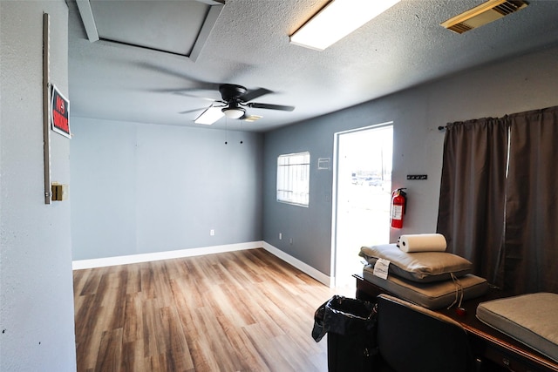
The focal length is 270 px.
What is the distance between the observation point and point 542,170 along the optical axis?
1744 mm

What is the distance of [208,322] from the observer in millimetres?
2881

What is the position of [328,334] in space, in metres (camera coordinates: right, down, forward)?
(0.34, 1.03, 1.85)

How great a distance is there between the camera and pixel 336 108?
352cm

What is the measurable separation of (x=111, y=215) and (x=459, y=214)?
4.97 m

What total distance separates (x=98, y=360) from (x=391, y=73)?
11.4 ft

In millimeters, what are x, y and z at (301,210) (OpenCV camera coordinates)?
(380, 418, 4582)

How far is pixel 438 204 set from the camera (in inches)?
95.7

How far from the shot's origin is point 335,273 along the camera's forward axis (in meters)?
3.86

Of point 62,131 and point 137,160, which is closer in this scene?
point 62,131

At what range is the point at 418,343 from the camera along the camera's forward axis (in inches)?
51.1

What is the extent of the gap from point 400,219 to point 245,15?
2.28 metres

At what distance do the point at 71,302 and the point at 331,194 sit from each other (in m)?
3.06

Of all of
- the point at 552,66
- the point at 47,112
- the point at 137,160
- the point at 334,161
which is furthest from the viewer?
the point at 137,160

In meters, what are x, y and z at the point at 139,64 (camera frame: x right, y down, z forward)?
(-1.11, -0.97, 2.13)

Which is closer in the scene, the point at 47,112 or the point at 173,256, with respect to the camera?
the point at 47,112

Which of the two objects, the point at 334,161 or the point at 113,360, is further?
the point at 334,161

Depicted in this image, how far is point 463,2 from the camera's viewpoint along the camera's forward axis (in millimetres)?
1332

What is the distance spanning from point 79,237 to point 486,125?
5545mm

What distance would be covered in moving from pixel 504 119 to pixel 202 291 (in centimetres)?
373

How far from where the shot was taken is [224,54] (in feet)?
6.42

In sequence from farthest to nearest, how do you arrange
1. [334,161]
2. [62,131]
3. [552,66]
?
[334,161] → [552,66] → [62,131]

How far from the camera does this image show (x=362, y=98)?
305 centimetres
